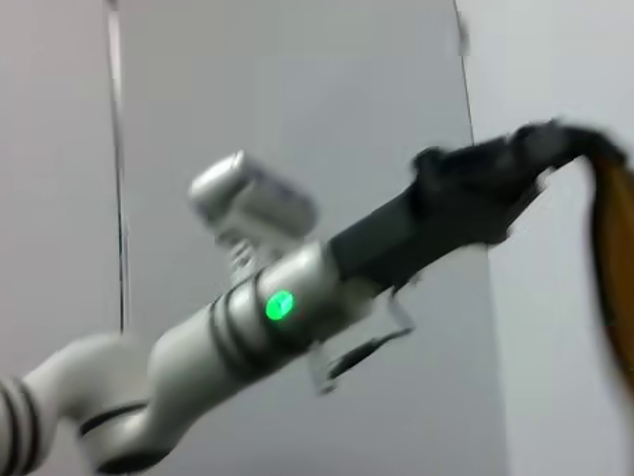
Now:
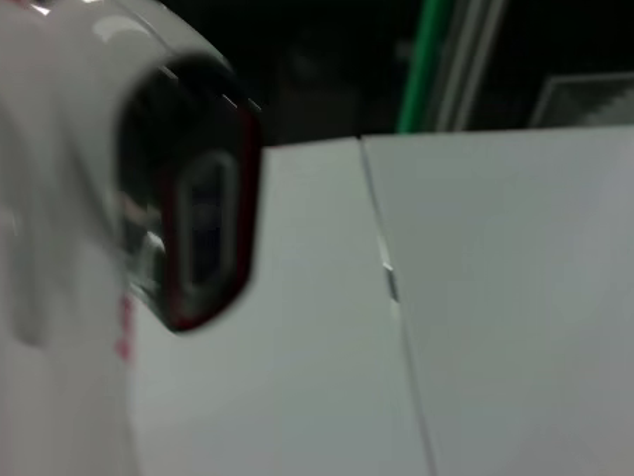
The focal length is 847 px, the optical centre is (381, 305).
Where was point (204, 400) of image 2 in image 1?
out of view
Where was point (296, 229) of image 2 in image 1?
out of view
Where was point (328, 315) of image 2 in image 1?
out of view
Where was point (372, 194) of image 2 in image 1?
out of view
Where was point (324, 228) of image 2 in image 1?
out of view
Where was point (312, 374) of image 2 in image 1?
out of view
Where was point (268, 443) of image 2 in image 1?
out of view
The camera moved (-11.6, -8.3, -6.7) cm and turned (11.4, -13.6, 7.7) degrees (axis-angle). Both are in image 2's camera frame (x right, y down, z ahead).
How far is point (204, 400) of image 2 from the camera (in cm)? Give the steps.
In image 1: out of view, so can't triangulate
Depth by eye ≈ 89.3 cm
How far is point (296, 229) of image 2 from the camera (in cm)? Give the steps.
In image 1: out of view, so can't triangulate
Depth by eye ≈ 102.2 cm
